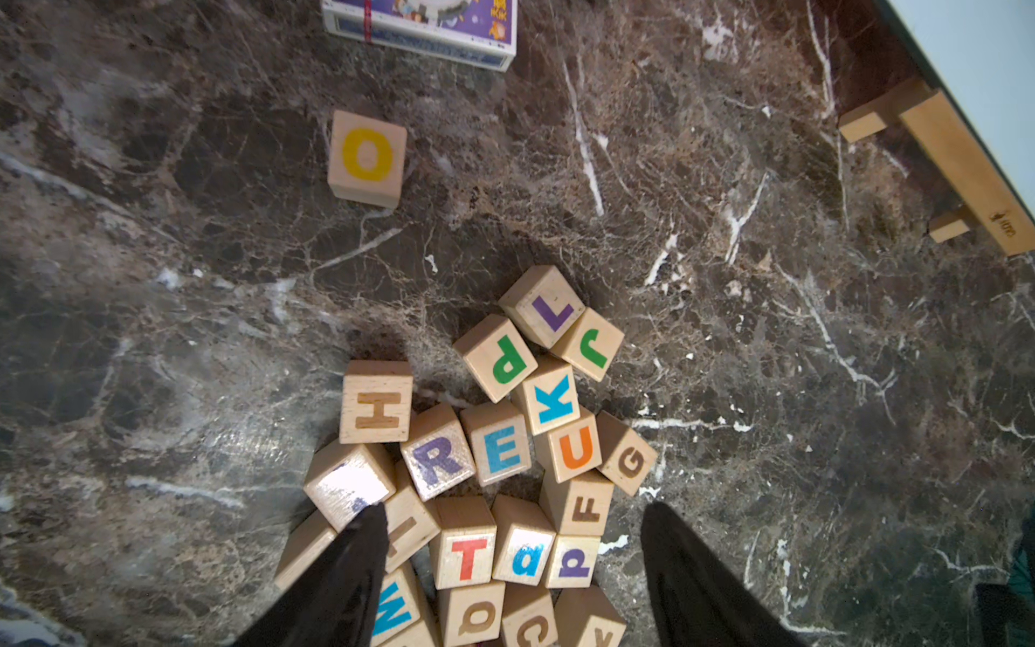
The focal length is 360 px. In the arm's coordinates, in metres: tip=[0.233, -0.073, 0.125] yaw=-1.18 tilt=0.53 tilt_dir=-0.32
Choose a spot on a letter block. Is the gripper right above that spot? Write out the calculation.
Letter block: at (494, 351)
Where the gripper would land: (435, 395)
Error right in the picture ≈ 0.024 m
Error up in the picture ≈ 0.026 m
Picture right, in the arm's axes = (cos(yaw), sin(yaw)) = (cos(-1.18), sin(-1.18)) = (0.381, -0.925)
Picture up, in the arm's axes = (-sin(yaw), cos(yaw)) = (0.925, 0.381)
Move = error right × picture right + error up × picture up = 0.024 × (0.381, -0.925) + 0.026 × (0.925, 0.381) = (0.033, -0.012) m
Target = tip + move = (0.233, -0.073) + (0.033, -0.012) = (0.266, -0.085) m
Distance to move = √(0.033² + (-0.012)²) = 0.035 m
Lined up (within 0.02 m)? 0.035 ≥ 0.02, so no
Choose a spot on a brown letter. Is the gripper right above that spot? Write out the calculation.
Brown letter: at (379, 421)
Where the gripper would land: (435, 395)
Error right in the picture ≈ -0.030 m
Error up in the picture ≈ 0.000 m
Picture right, in the arm's axes = (cos(yaw), sin(yaw)) = (cos(-1.18), sin(-1.18)) = (0.381, -0.925)
Picture up, in the arm's axes = (-sin(yaw), cos(yaw)) = (0.925, 0.381)
Move = error right × picture right + error up × picture up = -0.030 × (0.381, -0.925) + 0.000 × (0.925, 0.381) = (-0.011, 0.028) m
Target = tip + move = (0.233, -0.073) + (-0.011, 0.028) = (0.222, -0.045) m
Distance to move = √((-0.011)² + 0.028²) = 0.030 m
Lined up (within 0.02 m)? 0.030 ≥ 0.02, so no
